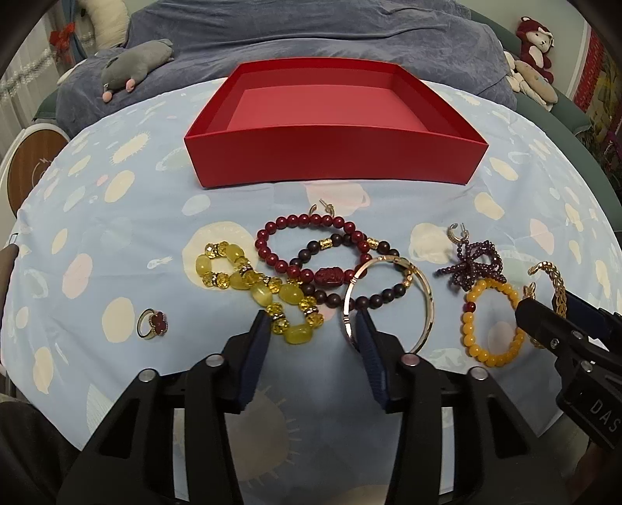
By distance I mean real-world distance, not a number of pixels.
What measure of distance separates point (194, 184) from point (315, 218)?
0.366 ft

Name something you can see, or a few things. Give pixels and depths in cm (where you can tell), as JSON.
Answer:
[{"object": "blue blanket", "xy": [311, 35]}, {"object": "ring", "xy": [154, 324]}, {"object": "dark bead bracelet", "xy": [373, 287]}, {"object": "empty red box", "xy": [334, 163], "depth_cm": 16.8}, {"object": "orange bead bracelet", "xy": [491, 322]}, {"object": "red bead bracelet", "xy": [330, 277]}]

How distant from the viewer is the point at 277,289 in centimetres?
13.2

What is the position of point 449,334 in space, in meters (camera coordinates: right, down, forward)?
(0.082, 0.049, 0.119)

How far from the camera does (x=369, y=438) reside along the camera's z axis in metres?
0.09

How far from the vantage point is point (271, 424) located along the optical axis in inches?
3.76

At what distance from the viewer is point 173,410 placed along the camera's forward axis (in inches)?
2.45

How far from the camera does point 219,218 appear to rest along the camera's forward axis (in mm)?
161

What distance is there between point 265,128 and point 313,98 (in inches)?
7.25

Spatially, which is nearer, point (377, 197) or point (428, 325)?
point (428, 325)

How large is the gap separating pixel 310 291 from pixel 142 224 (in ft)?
0.48

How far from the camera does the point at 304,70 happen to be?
282mm

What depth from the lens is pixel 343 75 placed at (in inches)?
11.40

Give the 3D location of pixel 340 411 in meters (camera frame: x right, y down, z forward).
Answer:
(0.014, 0.079, 0.100)

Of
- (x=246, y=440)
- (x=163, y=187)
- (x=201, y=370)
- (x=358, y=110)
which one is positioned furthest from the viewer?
(x=358, y=110)

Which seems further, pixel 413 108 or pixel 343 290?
pixel 413 108

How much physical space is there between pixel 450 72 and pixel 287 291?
1131mm

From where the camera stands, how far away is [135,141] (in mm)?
238
